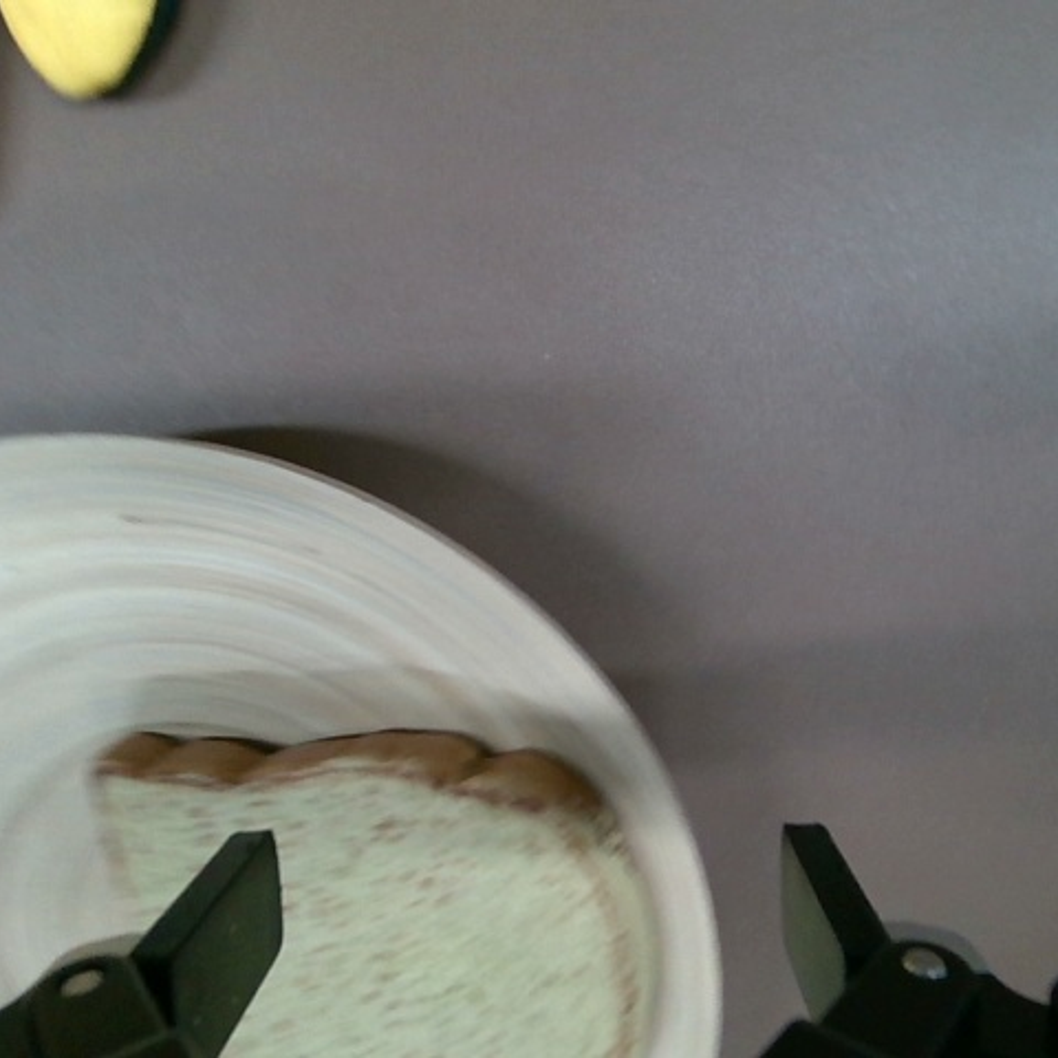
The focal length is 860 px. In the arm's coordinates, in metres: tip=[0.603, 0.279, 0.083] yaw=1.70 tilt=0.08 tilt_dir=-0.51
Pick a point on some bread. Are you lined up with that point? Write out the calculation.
Bread: at (466, 915)
Going straight down, the gripper lands at: (550, 739)
Offset right in the image ~ -0.022 m
Offset up in the image ~ -0.045 m
Image right, in the arm's axes = (cos(yaw), sin(yaw)) = (cos(1.70), sin(1.70)) = (-0.129, 0.992)
Image up, in the arm's axes = (-sin(yaw), cos(yaw)) = (-0.992, -0.129)
Move = offset right * image right + offset up * image up = -0.022 * (-0.129, 0.992) + (-0.045) * (-0.992, -0.129) = (0.047, -0.016) m
New position = tip + move = (0.603, 0.279) + (0.047, -0.016) = (0.650, 0.263) m
Distance to move = sqrt(0.047**2 + (-0.016)**2) = 0.050 m
Lined up (within 0.02 m)? 0.050 >= 0.02, so no
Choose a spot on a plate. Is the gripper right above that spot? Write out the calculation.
Plate: at (80, 589)
Going straight down, the gripper lands at: (550, 739)
Offset right in the image ~ -0.118 m
Offset up in the image ~ 0.039 m
Image right, in the arm's axes = (cos(yaw), sin(yaw)) = (cos(1.70), sin(1.70)) = (-0.129, 0.992)
Image up, in the arm's axes = (-sin(yaw), cos(yaw)) = (-0.992, -0.129)
Move = offset right * image right + offset up * image up = -0.118 * (-0.129, 0.992) + 0.039 * (-0.992, -0.129) = (-0.023, -0.122) m
New position = tip + move = (0.603, 0.279) + (-0.023, -0.122) = (0.580, 0.157) m
Distance to move = sqrt((-0.023)**2 + (-0.122)**2) = 0.124 m
Lined up (within 0.02 m)? 0.124 >= 0.02, so no
